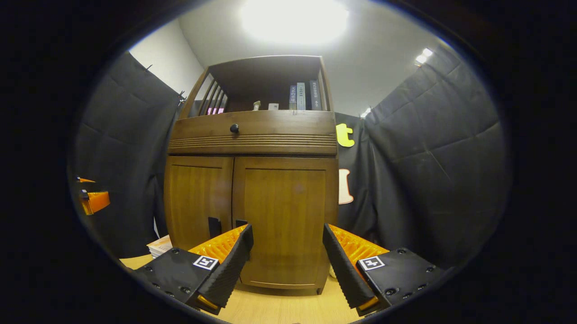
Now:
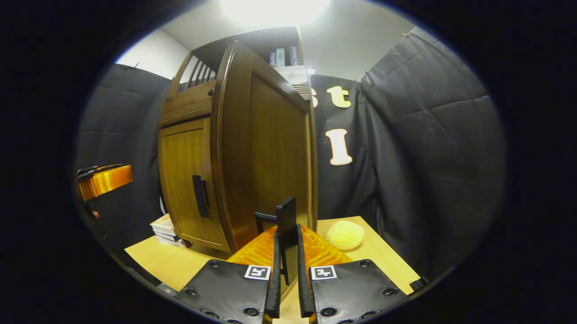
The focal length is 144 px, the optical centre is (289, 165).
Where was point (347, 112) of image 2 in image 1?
[351, 152]
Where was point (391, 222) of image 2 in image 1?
hidden
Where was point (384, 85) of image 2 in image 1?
[388, 123]
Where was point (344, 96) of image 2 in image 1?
[348, 134]
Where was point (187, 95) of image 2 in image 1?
[203, 124]
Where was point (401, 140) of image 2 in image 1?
[402, 180]
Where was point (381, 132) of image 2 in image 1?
[382, 171]
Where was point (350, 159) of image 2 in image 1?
[351, 198]
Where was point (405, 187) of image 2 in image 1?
[403, 223]
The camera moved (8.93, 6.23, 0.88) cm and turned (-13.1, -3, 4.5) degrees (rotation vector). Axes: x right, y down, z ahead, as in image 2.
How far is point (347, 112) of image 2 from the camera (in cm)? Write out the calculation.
In image 1: (351, 152)
Lens distortion: too large to triangulate
Depth ≈ 117.7 cm
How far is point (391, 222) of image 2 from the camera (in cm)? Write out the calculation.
In image 1: hidden, so can't triangulate
Depth ≈ 74.2 cm
